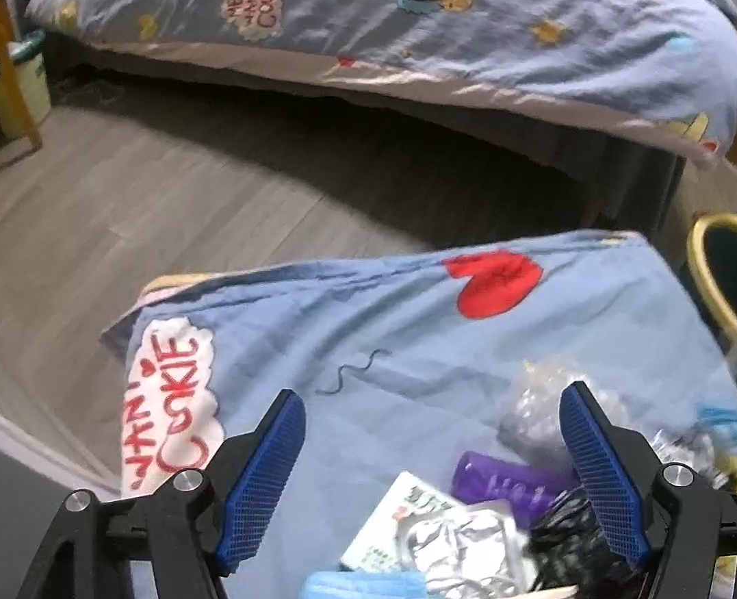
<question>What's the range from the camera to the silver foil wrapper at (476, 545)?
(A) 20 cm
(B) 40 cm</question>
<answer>(A)</answer>
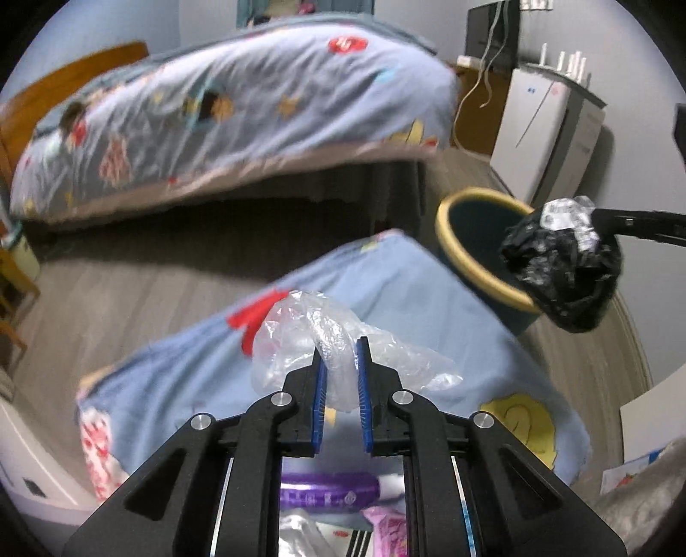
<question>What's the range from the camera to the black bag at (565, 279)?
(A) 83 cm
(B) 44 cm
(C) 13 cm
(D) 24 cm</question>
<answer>(C)</answer>
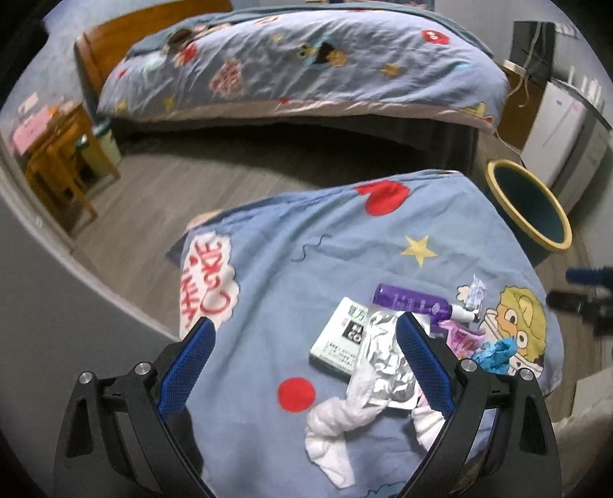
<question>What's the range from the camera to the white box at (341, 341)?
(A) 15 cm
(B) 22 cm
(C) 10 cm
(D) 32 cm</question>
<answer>(B)</answer>
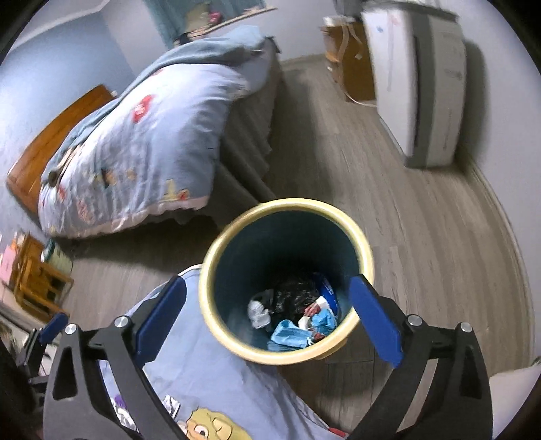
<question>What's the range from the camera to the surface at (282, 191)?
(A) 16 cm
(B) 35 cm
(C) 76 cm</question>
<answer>(C)</answer>
